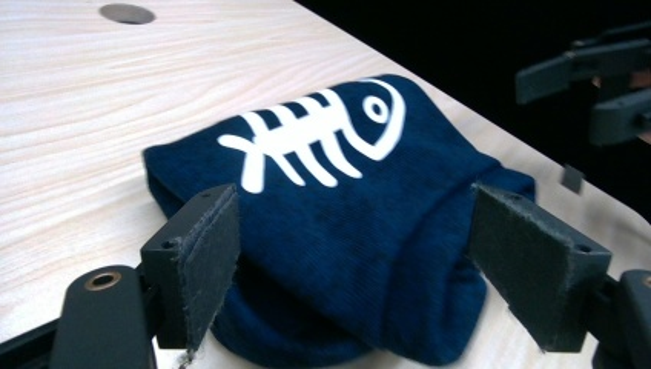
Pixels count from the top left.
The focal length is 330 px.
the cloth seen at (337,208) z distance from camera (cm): 17.5
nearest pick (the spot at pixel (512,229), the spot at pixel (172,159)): spot at pixel (512,229)
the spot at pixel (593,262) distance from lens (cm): 6.4
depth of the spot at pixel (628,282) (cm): 6.0
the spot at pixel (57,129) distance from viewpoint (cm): 21.1
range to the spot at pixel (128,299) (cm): 5.8
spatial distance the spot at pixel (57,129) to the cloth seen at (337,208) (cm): 18.7
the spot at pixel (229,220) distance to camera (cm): 9.2
